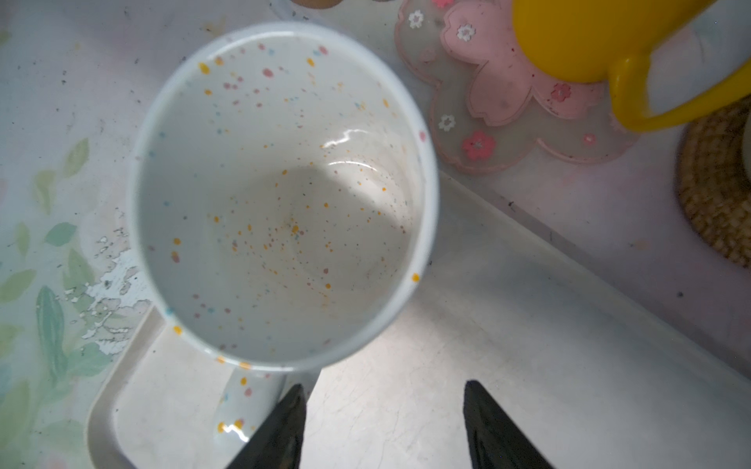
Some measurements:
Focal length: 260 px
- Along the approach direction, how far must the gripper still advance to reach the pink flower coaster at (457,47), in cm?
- 13.4 cm
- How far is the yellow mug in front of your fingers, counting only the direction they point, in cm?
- 8.1 cm
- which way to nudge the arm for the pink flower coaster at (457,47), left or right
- right
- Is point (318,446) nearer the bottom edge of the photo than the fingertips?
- yes
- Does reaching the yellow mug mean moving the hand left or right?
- right
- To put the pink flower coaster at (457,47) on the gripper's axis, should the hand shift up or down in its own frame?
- up
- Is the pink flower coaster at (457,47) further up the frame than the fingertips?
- yes
